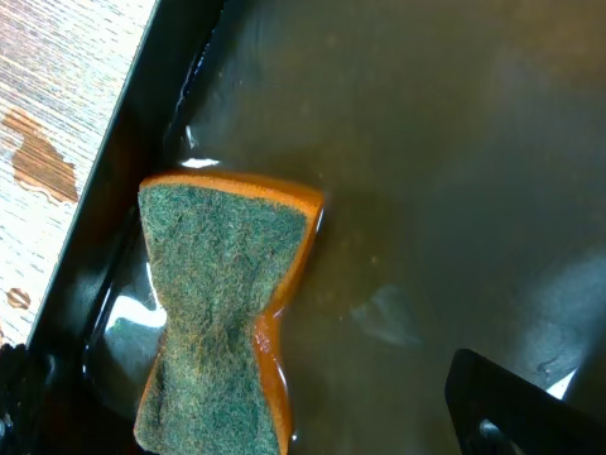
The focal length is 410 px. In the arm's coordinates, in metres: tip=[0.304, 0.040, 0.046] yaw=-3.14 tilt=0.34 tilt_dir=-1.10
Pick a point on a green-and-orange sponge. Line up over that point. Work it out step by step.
Green-and-orange sponge: pixel (225, 303)
Spot straight below the gripper: (265, 300)
Offset right in the picture ≈ -0.008 m
Offset up in the picture ≈ 0.008 m
Picture right, in the arm's axes = (cos(yaw), sin(yaw)) = (cos(-3.14), sin(-3.14)) = (-1.000, -0.002)
Picture up, in the arm's axes = (-sin(yaw), cos(yaw)) = (0.002, -1.000)
Move = offset right × picture right + offset up × picture up = -0.008 × (-1.000, -0.002) + 0.008 × (0.002, -1.000) = (0.008, -0.008) m
Goal = tip + move = (0.304, 0.040) + (0.008, -0.008) = (0.312, 0.032) m
Length of the move = √(0.008² + (-0.008)²) = 0.011 m
Already lined up (within 0.02 m)? 0.011 < 0.02, so yes
